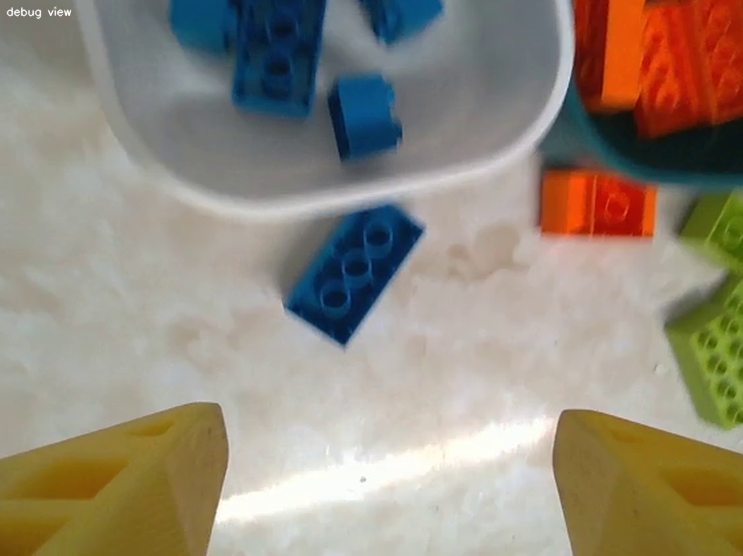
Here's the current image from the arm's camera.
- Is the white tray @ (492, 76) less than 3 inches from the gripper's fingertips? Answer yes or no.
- no
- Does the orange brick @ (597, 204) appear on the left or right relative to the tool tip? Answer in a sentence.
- Relative to the gripper, the orange brick @ (597, 204) is on the right.
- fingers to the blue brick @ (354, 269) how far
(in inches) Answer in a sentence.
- The blue brick @ (354, 269) sits 5 inches from the gripper's fingertips.
